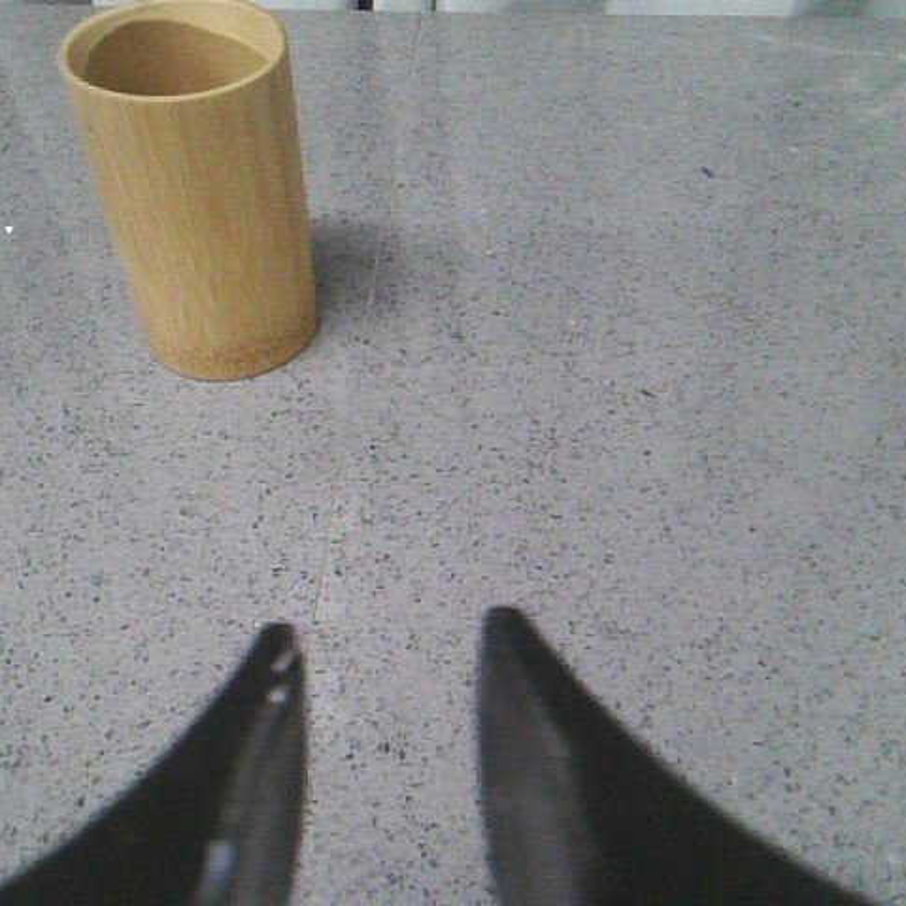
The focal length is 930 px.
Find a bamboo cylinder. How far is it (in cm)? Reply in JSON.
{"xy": [133, 74], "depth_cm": 36.1}
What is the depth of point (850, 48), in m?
0.59
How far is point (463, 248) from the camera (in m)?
0.46
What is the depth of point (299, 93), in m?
0.57
